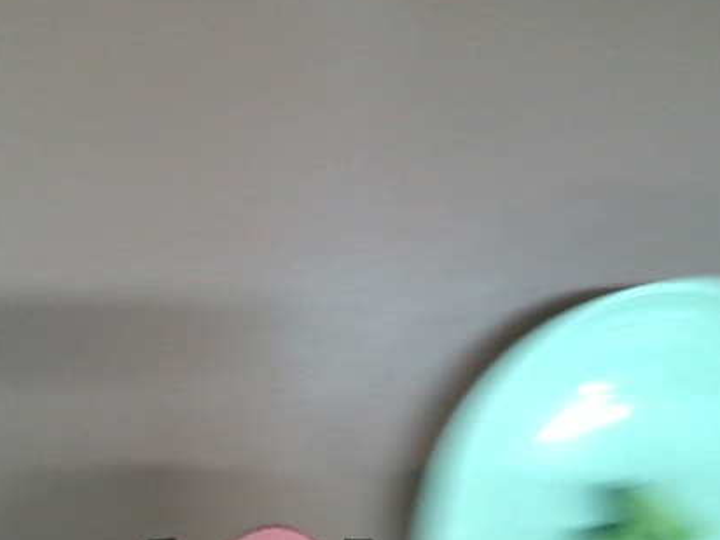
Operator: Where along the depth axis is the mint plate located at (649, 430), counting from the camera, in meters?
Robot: 0.268 m.
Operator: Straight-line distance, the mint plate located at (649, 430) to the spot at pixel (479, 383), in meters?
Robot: 0.069 m.
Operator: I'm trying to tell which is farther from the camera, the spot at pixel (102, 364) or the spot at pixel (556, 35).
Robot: The spot at pixel (556, 35).
